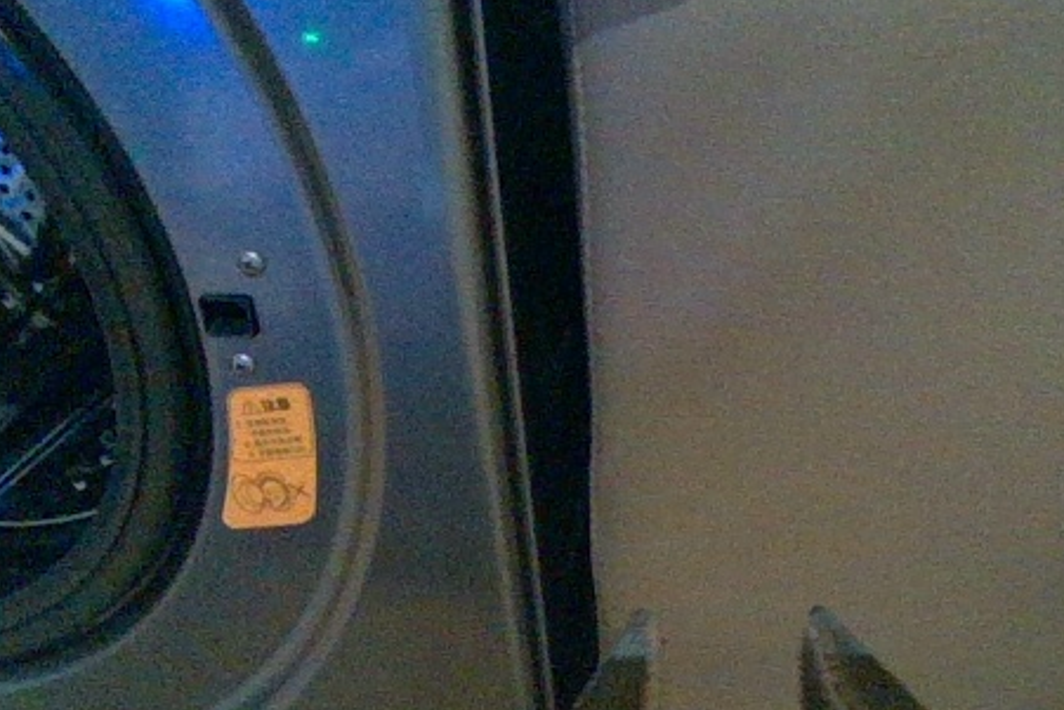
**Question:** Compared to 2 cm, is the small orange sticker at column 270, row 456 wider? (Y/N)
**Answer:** Y

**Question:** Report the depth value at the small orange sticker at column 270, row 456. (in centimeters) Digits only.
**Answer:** 34.6

